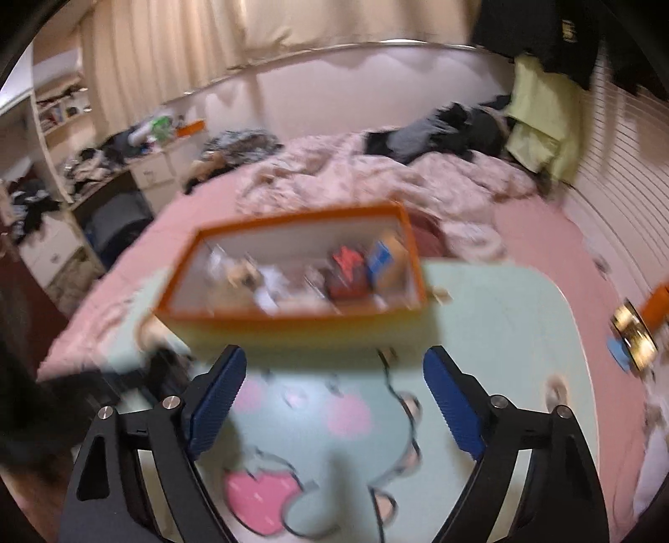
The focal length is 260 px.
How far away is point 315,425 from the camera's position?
180mm

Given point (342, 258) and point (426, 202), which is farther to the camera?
point (426, 202)

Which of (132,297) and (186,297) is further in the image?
(132,297)

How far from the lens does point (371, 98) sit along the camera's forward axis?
1.060 meters

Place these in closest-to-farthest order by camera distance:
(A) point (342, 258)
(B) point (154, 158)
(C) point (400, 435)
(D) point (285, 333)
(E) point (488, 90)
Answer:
(C) point (400, 435) → (D) point (285, 333) → (A) point (342, 258) → (E) point (488, 90) → (B) point (154, 158)

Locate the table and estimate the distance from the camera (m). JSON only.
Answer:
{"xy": [502, 334], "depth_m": 0.201}

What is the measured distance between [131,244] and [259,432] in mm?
1829

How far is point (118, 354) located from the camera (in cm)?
25.5

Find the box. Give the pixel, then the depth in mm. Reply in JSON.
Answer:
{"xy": [293, 322], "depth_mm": 188}

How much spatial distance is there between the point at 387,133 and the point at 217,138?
1006 mm

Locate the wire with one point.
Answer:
[402,401]

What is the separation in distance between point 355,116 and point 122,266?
131.6 centimetres

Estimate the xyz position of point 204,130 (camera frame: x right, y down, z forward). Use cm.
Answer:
(-81.4, -94.8, 127.5)

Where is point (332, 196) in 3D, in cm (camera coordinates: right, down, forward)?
(-0.2, -21.1, 62.5)

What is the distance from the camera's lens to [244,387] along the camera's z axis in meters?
0.212

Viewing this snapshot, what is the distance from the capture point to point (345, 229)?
0.261 m

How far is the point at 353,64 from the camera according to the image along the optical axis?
0.945 metres

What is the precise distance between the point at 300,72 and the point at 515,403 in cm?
150.5

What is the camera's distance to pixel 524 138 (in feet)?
2.170

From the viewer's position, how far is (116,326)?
486 millimetres
